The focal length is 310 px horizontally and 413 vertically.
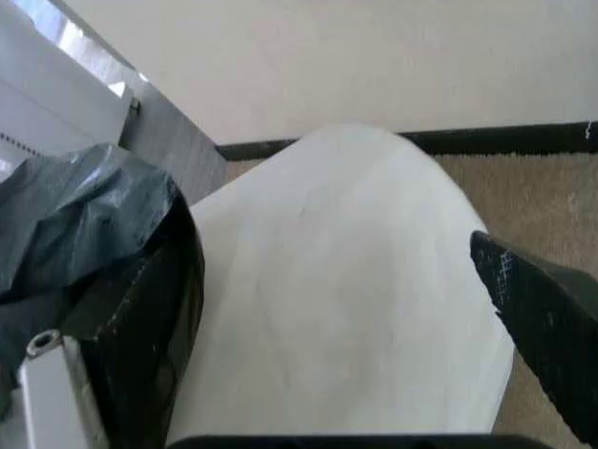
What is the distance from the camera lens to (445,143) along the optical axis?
1.872ft

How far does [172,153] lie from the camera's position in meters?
1.103

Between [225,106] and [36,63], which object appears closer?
[225,106]

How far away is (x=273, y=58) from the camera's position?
53.3cm

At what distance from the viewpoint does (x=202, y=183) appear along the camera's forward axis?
0.967 m

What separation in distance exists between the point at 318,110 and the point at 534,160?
0.375 metres

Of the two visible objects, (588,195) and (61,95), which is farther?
(61,95)

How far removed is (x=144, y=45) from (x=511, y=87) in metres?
0.640

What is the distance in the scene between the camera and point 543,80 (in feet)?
1.364

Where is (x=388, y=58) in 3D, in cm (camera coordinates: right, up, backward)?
(13.1, 18.4, -46.3)

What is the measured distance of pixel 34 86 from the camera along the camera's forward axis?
988 mm

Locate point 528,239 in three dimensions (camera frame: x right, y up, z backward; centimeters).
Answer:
(36.0, -1.7, -48.9)

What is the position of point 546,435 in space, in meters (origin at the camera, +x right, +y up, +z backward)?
(0.330, -0.210, -0.414)

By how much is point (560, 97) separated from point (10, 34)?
1387 mm

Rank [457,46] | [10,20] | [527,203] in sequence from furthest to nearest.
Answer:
[10,20] > [527,203] > [457,46]

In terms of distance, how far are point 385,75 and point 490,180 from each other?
233mm

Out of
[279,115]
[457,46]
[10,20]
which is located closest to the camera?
[457,46]

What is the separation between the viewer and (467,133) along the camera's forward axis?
53.7cm

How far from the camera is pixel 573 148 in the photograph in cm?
48.0

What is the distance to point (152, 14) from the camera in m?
0.529

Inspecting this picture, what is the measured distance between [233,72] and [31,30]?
882mm

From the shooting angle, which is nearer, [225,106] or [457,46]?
[457,46]

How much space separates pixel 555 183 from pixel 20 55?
1.412m
